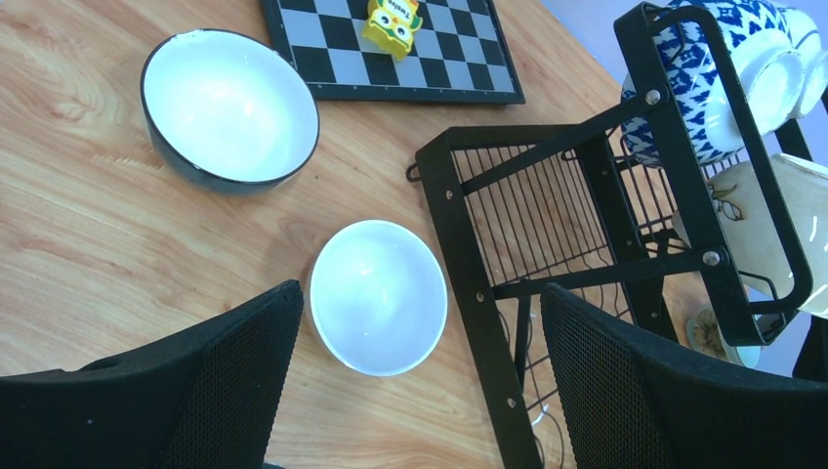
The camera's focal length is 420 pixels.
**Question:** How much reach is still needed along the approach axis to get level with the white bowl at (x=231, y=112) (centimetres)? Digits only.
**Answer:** 19.0

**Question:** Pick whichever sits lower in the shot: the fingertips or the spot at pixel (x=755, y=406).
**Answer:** the spot at pixel (x=755, y=406)

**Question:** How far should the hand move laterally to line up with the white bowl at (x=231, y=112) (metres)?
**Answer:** left: 0.145

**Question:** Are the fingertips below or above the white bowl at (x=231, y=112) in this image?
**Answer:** below

